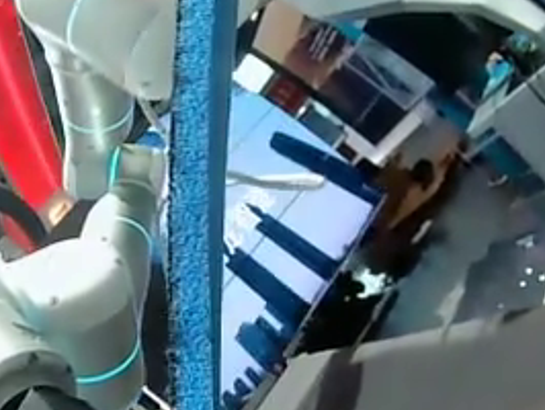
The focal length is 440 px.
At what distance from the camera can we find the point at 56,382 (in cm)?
22.5

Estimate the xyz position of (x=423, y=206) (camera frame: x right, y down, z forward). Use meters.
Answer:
(1.306, -0.033, 3.637)

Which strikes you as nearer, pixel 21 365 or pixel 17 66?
pixel 21 365

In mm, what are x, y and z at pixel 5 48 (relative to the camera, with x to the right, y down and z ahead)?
(-2938, -1988, 4101)

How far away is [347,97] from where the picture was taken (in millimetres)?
5068

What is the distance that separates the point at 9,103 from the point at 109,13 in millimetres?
5476

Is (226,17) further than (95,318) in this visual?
No

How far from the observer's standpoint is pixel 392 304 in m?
2.764

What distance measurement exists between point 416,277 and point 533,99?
2.025 m

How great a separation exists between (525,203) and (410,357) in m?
2.050

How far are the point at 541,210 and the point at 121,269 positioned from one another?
7.108ft

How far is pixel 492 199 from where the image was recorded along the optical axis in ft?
8.274

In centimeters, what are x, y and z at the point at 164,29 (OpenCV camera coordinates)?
(-7.8, -13.9, 31.1)

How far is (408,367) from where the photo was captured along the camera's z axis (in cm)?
46.6

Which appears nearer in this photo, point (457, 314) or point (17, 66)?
point (457, 314)

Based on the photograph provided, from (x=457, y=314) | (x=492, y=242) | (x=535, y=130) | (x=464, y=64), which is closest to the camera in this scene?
(x=535, y=130)

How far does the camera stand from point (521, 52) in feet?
2.980

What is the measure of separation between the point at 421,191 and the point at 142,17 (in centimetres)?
362.2

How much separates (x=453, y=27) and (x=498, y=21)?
0.628 m

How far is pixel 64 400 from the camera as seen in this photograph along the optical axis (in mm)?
200

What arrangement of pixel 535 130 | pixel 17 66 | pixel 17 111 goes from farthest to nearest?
1. pixel 17 111
2. pixel 17 66
3. pixel 535 130

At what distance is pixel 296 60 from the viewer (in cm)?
554.2

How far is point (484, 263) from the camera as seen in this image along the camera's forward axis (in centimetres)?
208.7
